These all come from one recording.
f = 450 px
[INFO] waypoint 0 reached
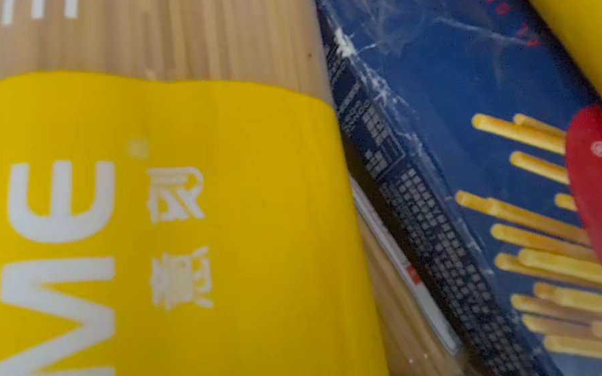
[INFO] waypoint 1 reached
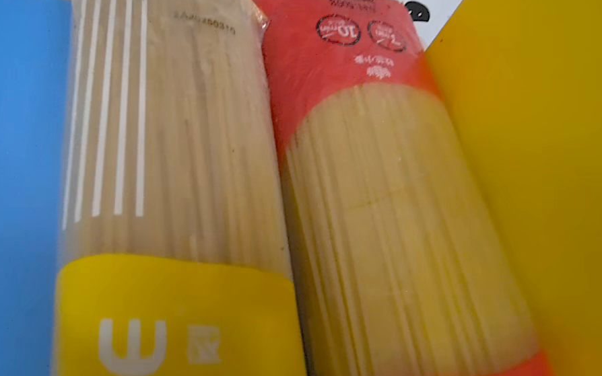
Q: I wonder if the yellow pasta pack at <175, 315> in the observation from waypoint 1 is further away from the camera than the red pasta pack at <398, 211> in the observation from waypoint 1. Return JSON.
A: {"answer": false}
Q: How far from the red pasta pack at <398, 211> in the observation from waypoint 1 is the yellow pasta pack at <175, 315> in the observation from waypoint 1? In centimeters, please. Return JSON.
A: {"answer_cm": 8.4}
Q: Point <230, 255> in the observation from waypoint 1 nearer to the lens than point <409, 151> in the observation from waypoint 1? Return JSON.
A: {"answer": true}
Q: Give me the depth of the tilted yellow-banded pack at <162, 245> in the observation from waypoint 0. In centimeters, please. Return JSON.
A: {"answer_cm": 6.7}
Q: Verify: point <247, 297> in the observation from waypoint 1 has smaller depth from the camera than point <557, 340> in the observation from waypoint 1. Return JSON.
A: {"answer": true}
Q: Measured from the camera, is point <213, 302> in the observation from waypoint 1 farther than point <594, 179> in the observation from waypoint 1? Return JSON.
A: {"answer": false}
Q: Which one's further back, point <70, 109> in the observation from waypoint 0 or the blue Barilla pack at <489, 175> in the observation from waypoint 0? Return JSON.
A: {"answer": "blue Barilla pack at <489, 175> in the observation from waypoint 0"}
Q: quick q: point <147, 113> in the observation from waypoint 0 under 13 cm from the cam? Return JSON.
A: {"answer": true}
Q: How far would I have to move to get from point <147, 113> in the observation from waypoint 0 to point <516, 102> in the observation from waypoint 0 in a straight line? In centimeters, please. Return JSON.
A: {"answer_cm": 8.3}
